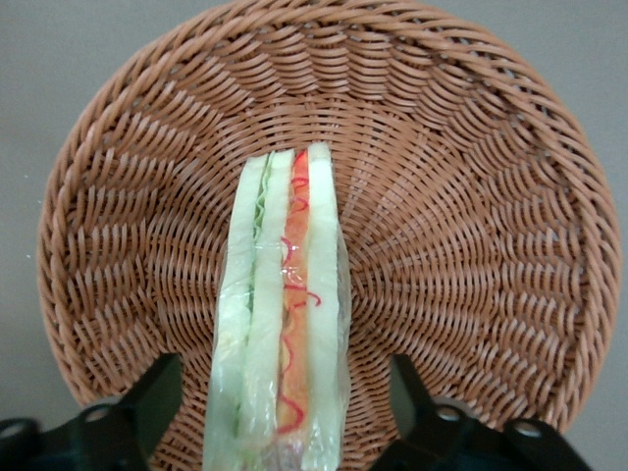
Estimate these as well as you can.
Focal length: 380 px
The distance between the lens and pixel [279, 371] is 0.138 m.
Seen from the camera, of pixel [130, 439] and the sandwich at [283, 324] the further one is the sandwich at [283, 324].
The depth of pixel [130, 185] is 0.212 m.
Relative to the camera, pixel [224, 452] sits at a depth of 0.130 m.
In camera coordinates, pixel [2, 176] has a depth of 0.243 m.
